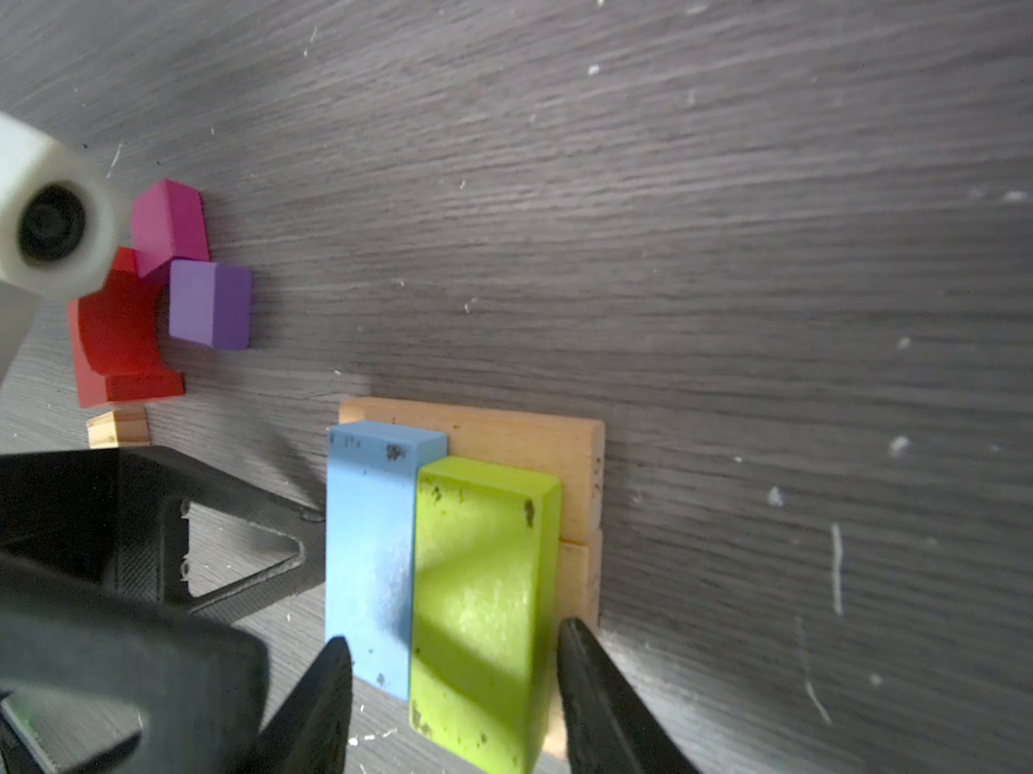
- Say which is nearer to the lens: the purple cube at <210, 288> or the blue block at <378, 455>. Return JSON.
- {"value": "blue block"}
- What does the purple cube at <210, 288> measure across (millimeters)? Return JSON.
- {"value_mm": 33}
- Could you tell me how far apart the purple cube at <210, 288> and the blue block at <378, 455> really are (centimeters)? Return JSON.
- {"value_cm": 10.0}
